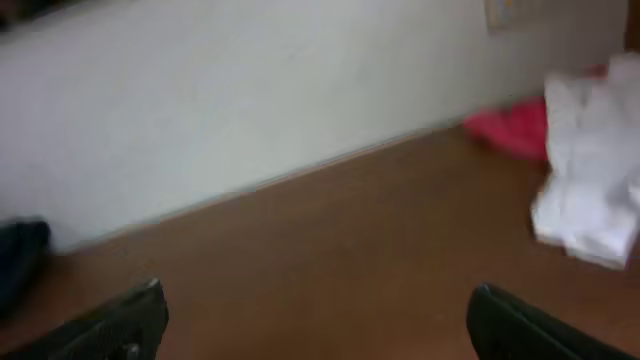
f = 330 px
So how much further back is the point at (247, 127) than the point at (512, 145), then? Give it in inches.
5.5 in.

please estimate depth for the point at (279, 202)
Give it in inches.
24.1 in.

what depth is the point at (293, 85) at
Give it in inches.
23.1 in.

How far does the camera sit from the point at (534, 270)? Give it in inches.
11.9 in.

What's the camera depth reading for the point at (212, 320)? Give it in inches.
15.3 in.

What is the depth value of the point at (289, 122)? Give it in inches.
24.1 in.

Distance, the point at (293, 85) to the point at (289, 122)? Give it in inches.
2.7 in.

